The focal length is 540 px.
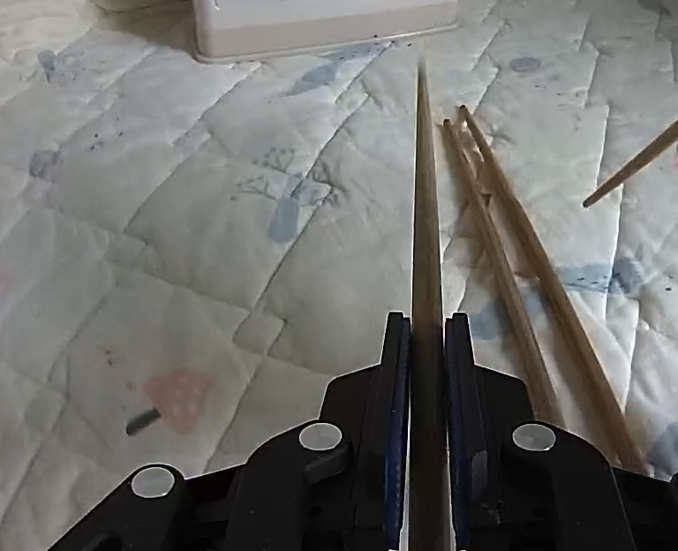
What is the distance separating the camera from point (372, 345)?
0.204m

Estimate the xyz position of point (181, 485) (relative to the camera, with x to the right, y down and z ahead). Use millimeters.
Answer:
(-25, 32, 76)

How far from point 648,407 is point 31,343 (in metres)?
0.246

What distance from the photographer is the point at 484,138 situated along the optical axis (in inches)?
11.01

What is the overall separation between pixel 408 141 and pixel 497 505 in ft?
0.755

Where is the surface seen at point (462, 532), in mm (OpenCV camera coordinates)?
(17, 39, 74)

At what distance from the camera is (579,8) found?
1.296ft

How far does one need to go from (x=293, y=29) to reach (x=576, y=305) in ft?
0.785

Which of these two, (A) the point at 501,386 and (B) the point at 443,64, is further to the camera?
(B) the point at 443,64

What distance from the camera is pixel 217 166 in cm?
26.4

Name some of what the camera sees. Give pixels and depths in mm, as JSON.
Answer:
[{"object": "dark brown wooden chopstick", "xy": [425, 240], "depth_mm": 152}, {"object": "big white quilted cloth", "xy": [90, 169], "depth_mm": 262}]

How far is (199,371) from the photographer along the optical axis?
7.75 inches

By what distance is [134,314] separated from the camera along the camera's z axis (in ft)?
0.690

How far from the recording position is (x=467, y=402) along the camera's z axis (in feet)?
0.300

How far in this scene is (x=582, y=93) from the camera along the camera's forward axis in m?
0.312

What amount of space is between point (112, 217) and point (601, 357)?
0.224m

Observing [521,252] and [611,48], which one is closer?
[521,252]

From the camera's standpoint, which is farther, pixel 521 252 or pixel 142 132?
pixel 142 132
